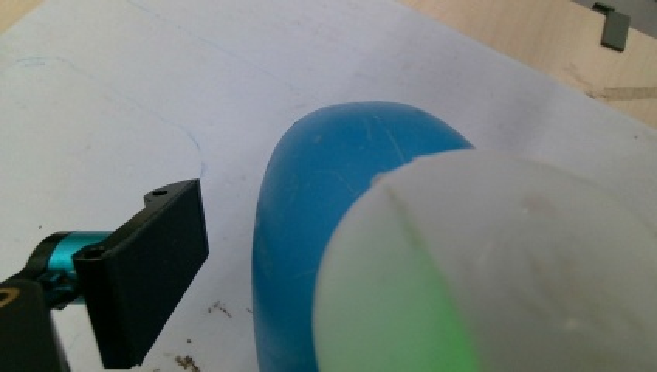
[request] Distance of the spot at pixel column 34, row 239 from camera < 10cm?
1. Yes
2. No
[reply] 2
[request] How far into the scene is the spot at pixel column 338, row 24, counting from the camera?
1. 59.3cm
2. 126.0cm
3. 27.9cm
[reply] 3
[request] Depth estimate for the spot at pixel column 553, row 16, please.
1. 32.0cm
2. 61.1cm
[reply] 1
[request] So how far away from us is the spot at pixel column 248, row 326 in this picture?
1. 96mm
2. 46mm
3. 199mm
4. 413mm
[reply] 3
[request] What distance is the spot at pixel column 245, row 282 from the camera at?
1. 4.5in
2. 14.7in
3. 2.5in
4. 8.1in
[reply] 4
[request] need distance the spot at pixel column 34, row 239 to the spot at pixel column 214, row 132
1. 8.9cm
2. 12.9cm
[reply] 2
